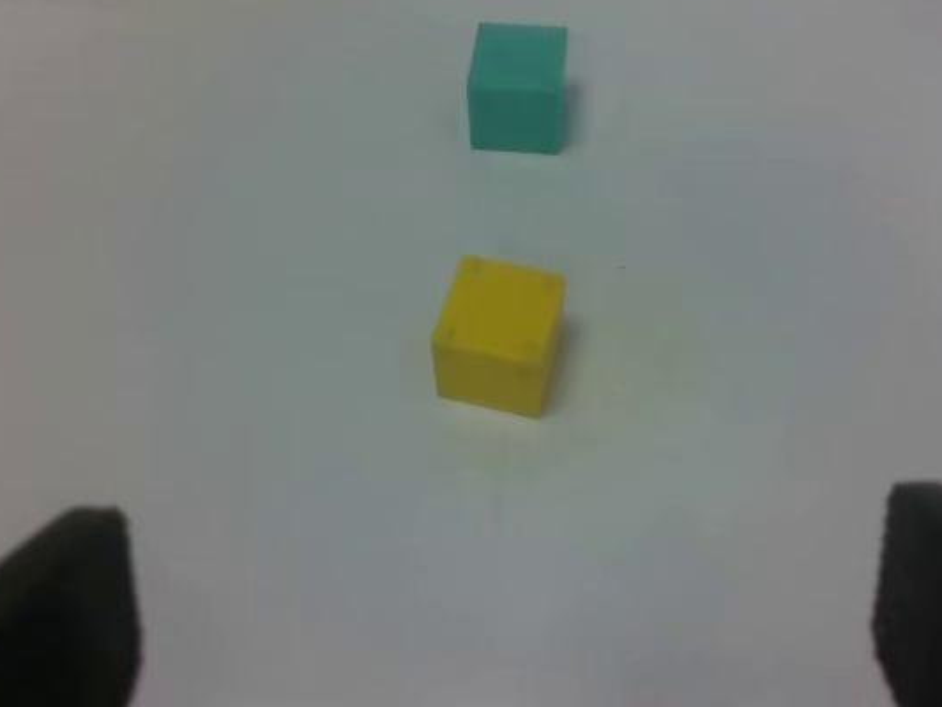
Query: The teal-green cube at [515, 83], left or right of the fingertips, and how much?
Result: That's 0.9 in to the right.
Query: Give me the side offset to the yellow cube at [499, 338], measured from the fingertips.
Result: 0.5 in to the right, more or less.
